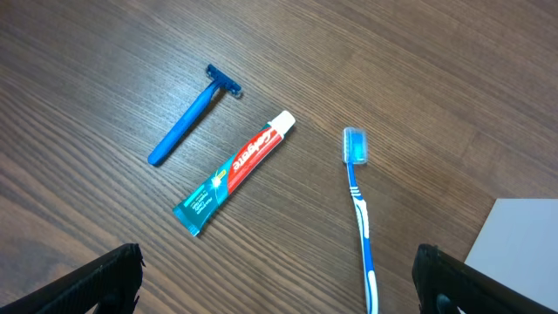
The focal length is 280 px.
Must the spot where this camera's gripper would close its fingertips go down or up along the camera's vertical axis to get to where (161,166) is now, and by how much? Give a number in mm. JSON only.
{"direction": "up", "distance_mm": 26}

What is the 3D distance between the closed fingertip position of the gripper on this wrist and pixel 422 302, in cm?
4.9

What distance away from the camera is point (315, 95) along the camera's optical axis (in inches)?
11.82

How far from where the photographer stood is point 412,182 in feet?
0.971

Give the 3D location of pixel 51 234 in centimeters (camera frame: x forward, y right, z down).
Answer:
(25.7, -21.0, 7.0)

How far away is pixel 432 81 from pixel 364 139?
0.372ft

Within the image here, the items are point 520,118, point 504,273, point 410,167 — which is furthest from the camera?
point 520,118

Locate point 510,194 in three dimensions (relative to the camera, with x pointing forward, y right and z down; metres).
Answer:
(0.304, 0.251, 0.040)

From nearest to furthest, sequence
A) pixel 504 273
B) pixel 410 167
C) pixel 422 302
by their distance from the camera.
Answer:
1. pixel 422 302
2. pixel 504 273
3. pixel 410 167

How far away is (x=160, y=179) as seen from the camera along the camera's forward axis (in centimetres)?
27.3

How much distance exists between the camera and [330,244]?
27.9cm

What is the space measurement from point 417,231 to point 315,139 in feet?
0.461

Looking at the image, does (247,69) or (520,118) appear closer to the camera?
(247,69)

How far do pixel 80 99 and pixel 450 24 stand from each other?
41.3cm

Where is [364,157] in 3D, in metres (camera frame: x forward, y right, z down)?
(0.285, 0.086, 0.000)

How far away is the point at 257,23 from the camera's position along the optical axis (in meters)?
0.307

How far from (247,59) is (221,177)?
5.07 inches

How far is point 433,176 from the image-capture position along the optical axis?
0.981ft

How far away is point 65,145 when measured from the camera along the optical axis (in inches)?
10.60

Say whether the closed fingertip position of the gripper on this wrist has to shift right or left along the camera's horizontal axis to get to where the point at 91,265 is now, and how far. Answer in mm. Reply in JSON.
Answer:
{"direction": "left", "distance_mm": 49}

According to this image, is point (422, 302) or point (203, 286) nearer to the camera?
point (422, 302)

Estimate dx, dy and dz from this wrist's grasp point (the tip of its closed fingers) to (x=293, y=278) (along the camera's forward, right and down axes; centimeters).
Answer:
(17.5, 1.4, 8.2)

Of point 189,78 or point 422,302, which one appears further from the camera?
point 189,78

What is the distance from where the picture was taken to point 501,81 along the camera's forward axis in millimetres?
324

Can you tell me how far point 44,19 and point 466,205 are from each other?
477 mm

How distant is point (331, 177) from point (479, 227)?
0.166 m

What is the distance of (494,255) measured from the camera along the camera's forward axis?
0.853ft
